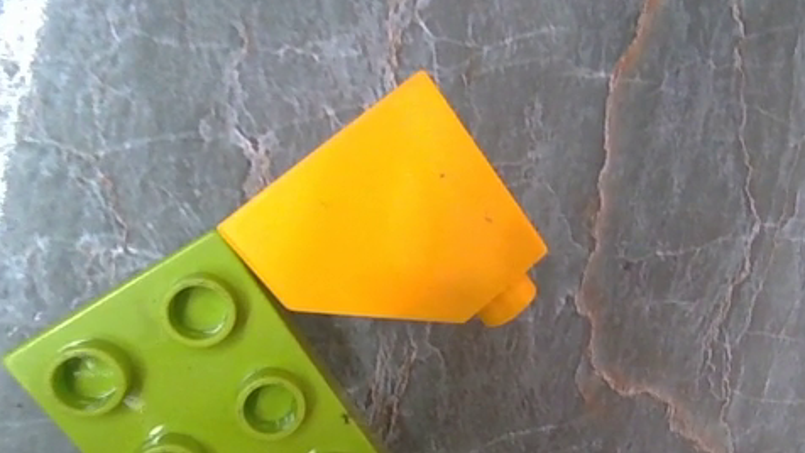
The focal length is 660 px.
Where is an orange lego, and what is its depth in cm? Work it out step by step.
Pixel: (394, 223)
Endpoints: (312, 312), (495, 172)
Apparent span = √((495 - 312)² + (312 - 172)²) = 230 px
Actual span ≈ 2.9 cm
Depth = focal length × actual span / apparent span = 660 × 2.9 / 230 = 8.3 cm
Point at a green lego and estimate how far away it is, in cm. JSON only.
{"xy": [180, 379], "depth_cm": 8.7}
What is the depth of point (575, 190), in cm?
12.3
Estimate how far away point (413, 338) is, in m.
0.119
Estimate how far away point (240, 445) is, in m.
0.091
